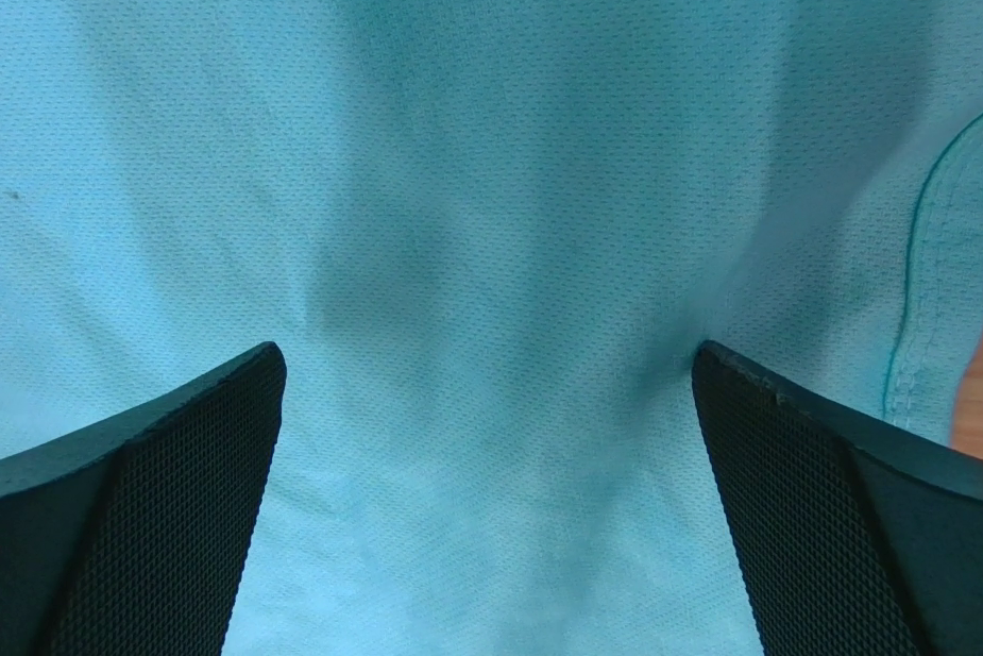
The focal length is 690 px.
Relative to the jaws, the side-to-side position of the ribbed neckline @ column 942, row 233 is 88 millimetres to the right.
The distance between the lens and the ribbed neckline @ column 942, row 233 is 132 millimetres.
